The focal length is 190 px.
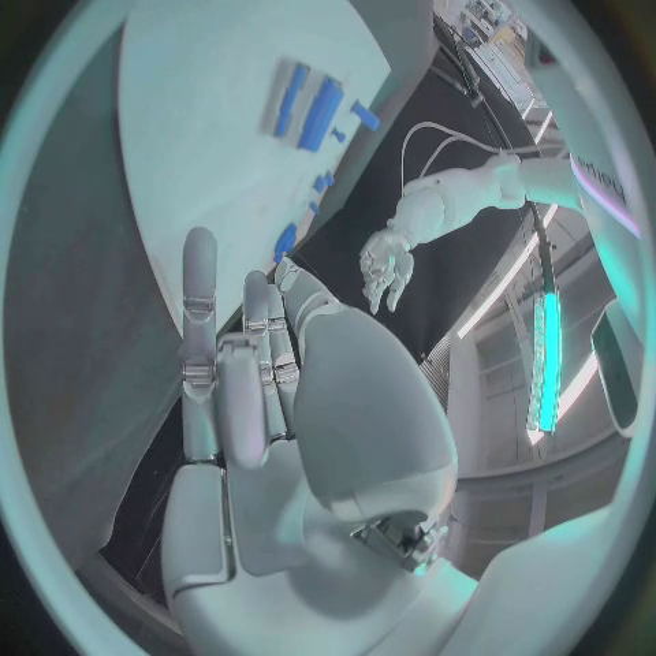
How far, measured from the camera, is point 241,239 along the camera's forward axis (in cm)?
20.7

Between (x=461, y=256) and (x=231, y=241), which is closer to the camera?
(x=231, y=241)

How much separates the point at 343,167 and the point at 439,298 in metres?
0.904

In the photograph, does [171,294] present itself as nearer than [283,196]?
Yes

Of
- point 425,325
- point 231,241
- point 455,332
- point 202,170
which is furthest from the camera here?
point 455,332

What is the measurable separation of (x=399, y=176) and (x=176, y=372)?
34.08 inches

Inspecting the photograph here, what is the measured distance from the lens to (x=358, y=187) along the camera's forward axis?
2.381ft

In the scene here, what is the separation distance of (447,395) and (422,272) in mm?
1281

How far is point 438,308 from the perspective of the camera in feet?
3.339

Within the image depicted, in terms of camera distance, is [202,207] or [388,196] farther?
[388,196]

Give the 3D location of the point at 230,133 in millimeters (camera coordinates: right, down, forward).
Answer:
(-64, -110, 93)

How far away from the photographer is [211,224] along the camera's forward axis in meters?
0.140

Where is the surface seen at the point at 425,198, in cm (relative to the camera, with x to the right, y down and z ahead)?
(21.9, -21.6, 31.3)

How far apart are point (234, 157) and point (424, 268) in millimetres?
1040

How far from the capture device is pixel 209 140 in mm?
82

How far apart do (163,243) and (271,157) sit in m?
0.123

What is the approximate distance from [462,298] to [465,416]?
1.506 metres

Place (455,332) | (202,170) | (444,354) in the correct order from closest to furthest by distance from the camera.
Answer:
1. (202,170)
2. (444,354)
3. (455,332)

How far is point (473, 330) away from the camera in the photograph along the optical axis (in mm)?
2505

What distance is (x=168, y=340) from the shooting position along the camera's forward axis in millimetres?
182

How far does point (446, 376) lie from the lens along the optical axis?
5.480 ft

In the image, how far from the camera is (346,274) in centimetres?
105.8

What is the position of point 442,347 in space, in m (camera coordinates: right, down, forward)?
(1.339, 0.180, 1.774)
